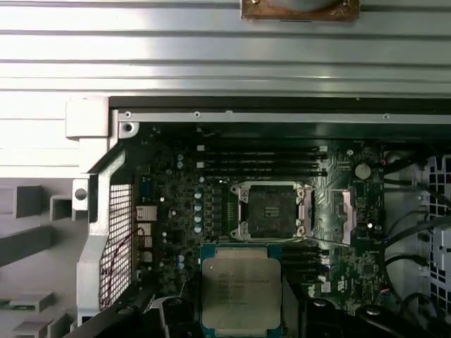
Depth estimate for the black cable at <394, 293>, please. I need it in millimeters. Around 336 mm.
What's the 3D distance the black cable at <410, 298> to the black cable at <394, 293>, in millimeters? Around 19 mm.
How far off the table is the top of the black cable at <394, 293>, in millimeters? Around 30 mm.
